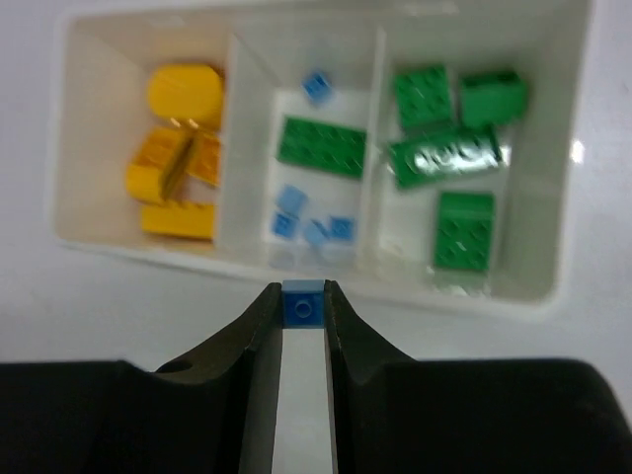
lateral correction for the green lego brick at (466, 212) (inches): right 3.6
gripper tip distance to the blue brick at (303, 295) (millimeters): 13
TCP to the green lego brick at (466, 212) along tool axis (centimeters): 7.7
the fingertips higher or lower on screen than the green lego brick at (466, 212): lower
